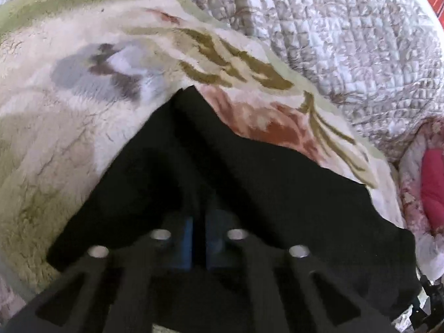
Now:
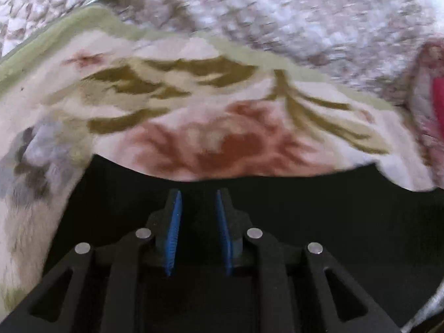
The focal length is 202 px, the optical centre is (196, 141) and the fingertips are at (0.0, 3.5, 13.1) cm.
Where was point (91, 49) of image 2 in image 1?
[168, 10]
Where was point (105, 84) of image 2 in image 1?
[193, 41]
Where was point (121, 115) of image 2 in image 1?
[200, 71]
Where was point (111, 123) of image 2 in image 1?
[194, 72]
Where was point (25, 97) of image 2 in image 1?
[102, 19]
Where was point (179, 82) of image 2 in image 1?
[240, 68]
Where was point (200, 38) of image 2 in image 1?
[257, 43]
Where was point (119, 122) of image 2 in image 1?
[199, 75]
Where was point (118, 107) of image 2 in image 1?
[199, 64]
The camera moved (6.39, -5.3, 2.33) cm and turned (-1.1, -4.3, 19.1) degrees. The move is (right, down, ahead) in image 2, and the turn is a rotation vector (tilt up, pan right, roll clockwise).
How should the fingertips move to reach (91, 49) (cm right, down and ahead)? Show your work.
In image 1: (168, 10)
Lens distortion: too large to triangulate
Depth ≈ 24.3 cm
Right of the camera ≈ -15.4 cm
Down from the camera ≈ -13.4 cm
From the fingertips = (right, down, depth) - fingertips = (-15.4, -13.4, 24.3) - (0.0, 3.5, 13.1) = (-15.4, -16.9, 11.2) cm
Would closing now pinch that exact spot? no
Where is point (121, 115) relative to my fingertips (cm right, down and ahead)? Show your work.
In image 1: (200, 71)
Lens distortion: small
With the camera's turn undone = (200, 71) rotated by (1.1, 4.3, -19.1) degrees = (191, 67)
Disparity in x = 191 - 121 = 70 px
Pixels from centre = 191 - 196 = -5 px
Depth = (focal length × move right - pixels from centre × move ahead) / disparity = (202 × 6.39 - (-5) × 2.33) / 70 = (1290.78 - (-11.65)) / 70 = 1302.43 / 70 = 18.6 cm
Right of the camera ≈ -7.3 cm
Down from the camera ≈ -2.6 cm
From the fingertips = (right, down, depth) - fingertips = (-7.3, -2.6, 18.6) - (0.0, 3.5, 13.1) = (-7.3, -6.1, 5.5) cm
Would closing now pinch that exact spot? no
